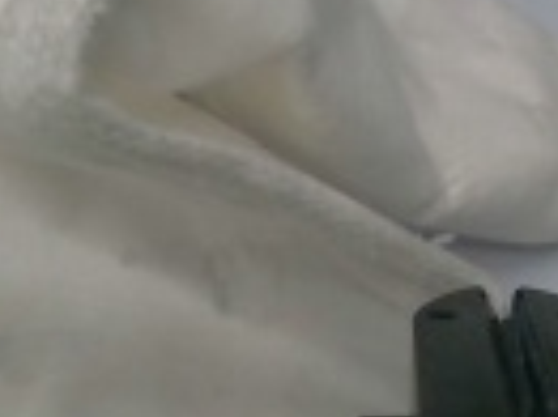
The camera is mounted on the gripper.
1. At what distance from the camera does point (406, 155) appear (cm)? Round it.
I'd estimate 15 cm.
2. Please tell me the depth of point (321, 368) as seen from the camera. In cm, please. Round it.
13 cm or so.
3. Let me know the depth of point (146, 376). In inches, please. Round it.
Its depth is about 5 in.
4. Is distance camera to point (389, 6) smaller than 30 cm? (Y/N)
Y
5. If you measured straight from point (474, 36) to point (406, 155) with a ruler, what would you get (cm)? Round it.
Roughly 4 cm.
